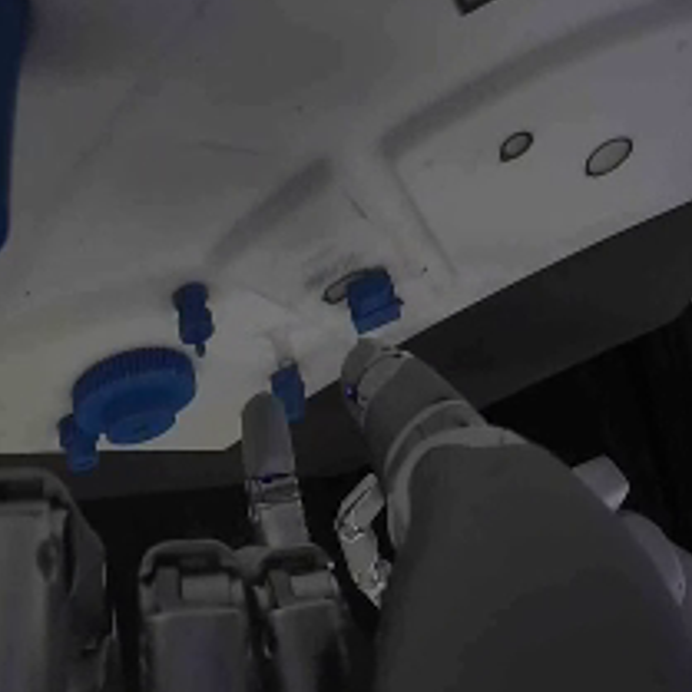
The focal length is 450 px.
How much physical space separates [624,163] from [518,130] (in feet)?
0.226

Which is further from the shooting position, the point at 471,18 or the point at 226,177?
the point at 226,177

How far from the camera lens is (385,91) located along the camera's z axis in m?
0.128

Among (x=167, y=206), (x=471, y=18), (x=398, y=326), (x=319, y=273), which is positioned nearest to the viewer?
(x=471, y=18)

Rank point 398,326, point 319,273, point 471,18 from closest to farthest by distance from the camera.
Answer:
point 471,18
point 319,273
point 398,326

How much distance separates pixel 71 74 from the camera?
0.285 feet

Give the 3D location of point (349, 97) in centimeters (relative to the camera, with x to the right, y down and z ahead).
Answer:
(0.0, -5.8, 12.6)

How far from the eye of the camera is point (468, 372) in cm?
45.2

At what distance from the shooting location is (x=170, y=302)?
17.9 centimetres

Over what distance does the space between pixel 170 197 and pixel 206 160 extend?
0.016 m

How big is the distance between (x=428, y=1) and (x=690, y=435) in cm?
134.4

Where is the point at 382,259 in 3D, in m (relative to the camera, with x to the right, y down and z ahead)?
(0.015, -0.030, 0.196)

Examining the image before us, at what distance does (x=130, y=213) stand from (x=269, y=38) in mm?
61

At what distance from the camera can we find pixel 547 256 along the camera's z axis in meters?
0.248

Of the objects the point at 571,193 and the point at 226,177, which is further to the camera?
the point at 571,193

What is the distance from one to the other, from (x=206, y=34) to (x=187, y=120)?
2.2 centimetres

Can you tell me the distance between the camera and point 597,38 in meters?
0.118

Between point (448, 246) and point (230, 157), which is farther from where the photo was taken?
point (448, 246)

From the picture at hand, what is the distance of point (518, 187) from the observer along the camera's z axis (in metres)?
0.175

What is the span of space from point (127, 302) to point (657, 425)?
126.6cm

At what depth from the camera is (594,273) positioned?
0.311 meters

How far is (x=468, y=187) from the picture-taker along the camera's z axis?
0.167 meters

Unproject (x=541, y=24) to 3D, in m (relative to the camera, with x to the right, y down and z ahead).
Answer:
(0.053, -0.078, 0.116)
